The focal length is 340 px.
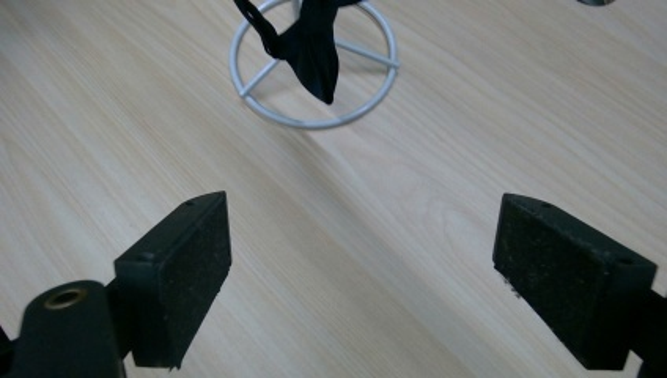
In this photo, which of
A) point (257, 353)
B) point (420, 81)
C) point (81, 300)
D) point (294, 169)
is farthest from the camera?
point (420, 81)

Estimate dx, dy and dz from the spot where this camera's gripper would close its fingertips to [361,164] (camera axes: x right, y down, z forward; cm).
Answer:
(1.2, -2.4, 13.8)

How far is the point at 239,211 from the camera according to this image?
0.24 metres

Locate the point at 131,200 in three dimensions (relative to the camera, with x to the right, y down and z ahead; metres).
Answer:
(-0.144, 0.009, 0.243)

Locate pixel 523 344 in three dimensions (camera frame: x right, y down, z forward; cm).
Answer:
(11.8, 9.7, 21.1)

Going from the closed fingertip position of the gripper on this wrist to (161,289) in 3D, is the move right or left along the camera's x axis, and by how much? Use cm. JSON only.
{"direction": "left", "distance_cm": 4.1}

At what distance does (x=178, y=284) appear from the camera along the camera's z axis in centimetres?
6.9

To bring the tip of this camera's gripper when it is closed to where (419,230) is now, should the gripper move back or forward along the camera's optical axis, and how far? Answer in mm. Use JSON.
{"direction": "forward", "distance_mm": 122}

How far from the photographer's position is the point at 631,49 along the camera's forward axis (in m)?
0.28

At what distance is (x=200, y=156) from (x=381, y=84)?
15.0 cm

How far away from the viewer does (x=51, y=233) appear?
0.772 feet

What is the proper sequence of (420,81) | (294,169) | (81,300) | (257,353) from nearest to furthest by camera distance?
(81,300) → (257,353) → (294,169) → (420,81)

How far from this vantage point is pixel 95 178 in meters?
0.25

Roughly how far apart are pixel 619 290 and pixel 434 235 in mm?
171

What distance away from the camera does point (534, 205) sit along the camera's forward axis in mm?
86

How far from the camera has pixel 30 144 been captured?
0.846 feet

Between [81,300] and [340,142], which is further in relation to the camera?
[340,142]

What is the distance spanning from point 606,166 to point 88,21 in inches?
17.20

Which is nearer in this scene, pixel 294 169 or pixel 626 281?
pixel 626 281

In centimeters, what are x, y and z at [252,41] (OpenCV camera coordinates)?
(-6.8, -12.4, 28.7)

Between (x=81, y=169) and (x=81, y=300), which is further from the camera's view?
(x=81, y=169)

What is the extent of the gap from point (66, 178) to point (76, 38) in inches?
5.15

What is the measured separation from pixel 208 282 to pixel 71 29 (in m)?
0.33

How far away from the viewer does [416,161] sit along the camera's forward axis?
0.823ft

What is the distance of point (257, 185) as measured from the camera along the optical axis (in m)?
0.24

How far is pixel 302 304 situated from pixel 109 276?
0.13 metres

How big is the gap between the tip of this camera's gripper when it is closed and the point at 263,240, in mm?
135
